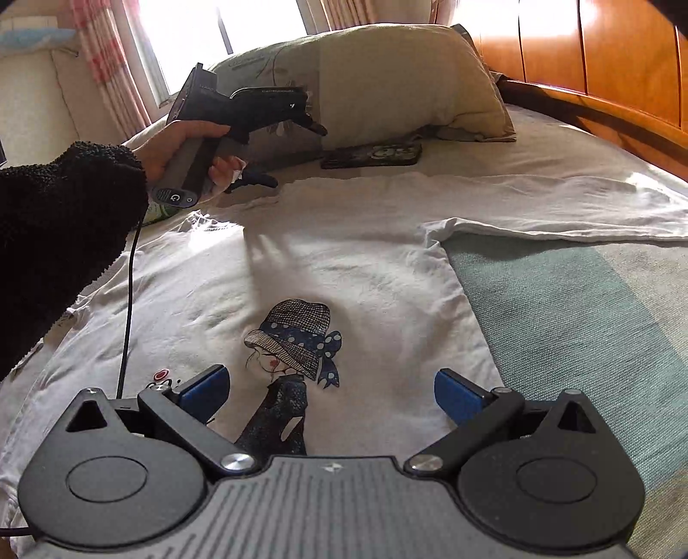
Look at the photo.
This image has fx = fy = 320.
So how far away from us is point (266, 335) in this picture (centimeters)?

Maybe 22.7 centimeters.

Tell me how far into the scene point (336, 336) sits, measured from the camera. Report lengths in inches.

That's 8.2 inches.

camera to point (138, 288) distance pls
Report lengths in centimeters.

Looks like 35.8 centimeters.

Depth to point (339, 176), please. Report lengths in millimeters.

Looks like 460 millimeters.

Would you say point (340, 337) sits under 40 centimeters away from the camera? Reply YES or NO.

YES

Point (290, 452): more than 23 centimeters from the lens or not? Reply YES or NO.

NO

